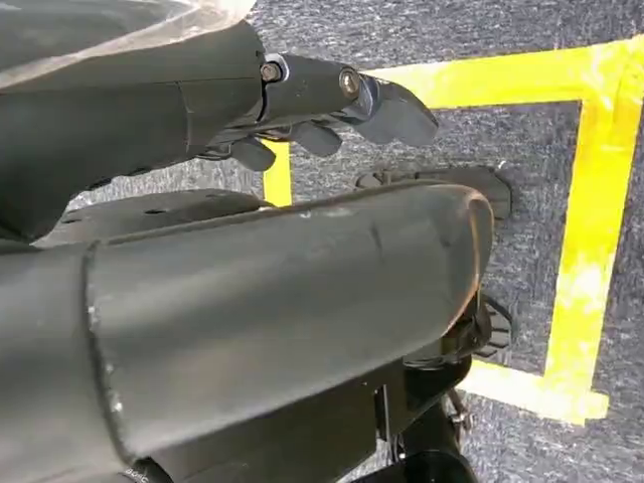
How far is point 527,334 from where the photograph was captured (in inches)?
24.63

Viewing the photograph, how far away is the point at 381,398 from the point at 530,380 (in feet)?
1.721

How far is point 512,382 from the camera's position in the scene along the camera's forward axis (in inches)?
25.84

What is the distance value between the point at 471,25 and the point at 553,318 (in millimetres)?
416

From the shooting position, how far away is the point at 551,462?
2.157ft

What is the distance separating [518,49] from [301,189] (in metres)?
0.391

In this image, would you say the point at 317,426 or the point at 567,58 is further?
the point at 567,58

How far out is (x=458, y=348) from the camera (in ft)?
0.787

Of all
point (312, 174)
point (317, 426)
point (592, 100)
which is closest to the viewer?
point (317, 426)

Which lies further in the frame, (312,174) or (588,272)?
(312,174)

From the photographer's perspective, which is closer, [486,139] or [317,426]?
[317,426]

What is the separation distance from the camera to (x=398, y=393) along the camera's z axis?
22.6 centimetres

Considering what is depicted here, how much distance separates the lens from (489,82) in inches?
22.44

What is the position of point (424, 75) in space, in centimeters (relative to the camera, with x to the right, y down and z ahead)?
(14.6, -23.5, 61.1)

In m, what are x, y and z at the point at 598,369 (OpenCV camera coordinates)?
(0.385, 0.179, 0.589)

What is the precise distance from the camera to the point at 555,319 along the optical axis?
0.600 metres

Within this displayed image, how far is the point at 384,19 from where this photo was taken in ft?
2.034

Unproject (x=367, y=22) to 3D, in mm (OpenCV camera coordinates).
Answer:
(68, -323, 633)

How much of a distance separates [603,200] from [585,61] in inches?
6.73

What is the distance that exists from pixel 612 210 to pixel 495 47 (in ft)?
0.840

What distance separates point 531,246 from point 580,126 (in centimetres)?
16.5

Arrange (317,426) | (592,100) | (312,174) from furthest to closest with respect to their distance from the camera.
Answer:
(312,174), (592,100), (317,426)

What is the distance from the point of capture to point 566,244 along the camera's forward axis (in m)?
0.569
